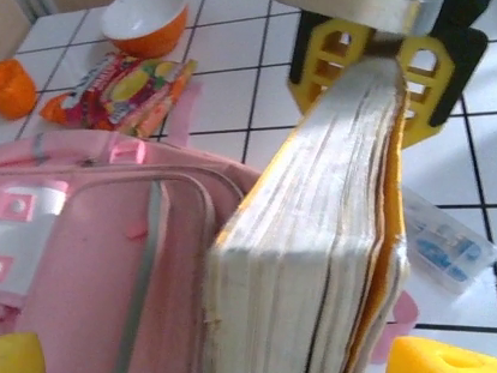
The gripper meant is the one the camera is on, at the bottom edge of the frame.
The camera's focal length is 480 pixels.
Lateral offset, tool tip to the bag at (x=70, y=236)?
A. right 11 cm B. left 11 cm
B.

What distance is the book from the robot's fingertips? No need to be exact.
3 cm.

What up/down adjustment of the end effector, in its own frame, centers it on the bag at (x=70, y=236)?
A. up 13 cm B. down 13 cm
B.

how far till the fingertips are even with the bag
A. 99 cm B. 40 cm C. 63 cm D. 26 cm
D.

